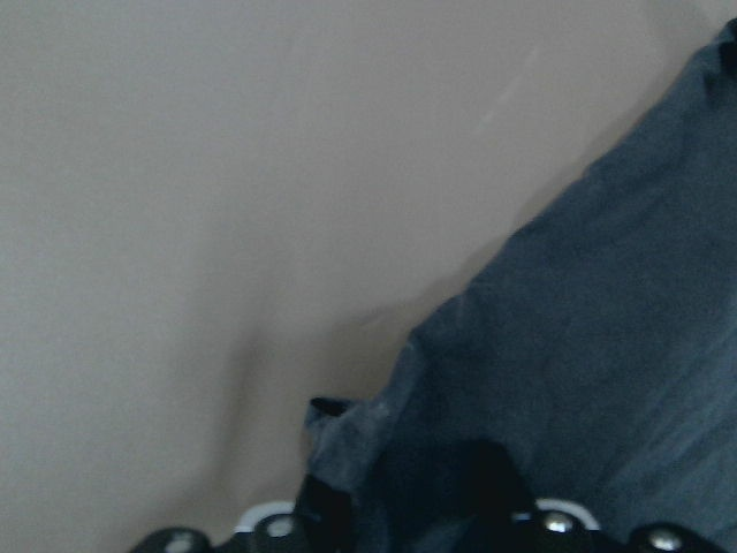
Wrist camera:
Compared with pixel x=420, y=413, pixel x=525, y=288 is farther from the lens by 2.5 cm.
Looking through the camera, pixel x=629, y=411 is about 18.4 cm away.
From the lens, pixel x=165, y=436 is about 14.8 cm away.
